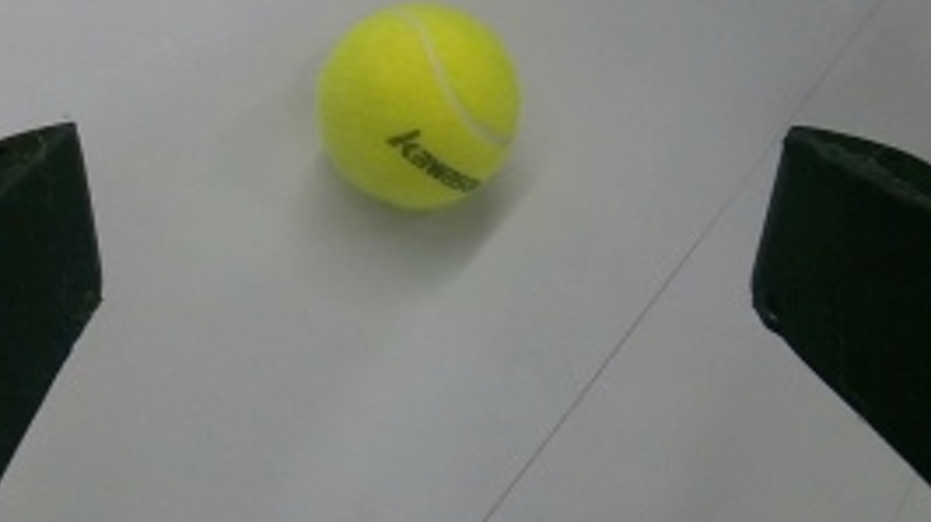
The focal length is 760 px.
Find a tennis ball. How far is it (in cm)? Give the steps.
Pixel: (418, 89)
Edges: (420, 5), (420, 208)
Apparent span = 208 − 5 = 203 px
Actual span ≈ 6.3 cm
Depth = focal length × actual span ÷ apparent span = 760 × 6.3 ÷ 203 = 23.6 cm
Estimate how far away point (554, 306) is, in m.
0.254
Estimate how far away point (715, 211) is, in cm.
28.0
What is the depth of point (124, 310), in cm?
24.0
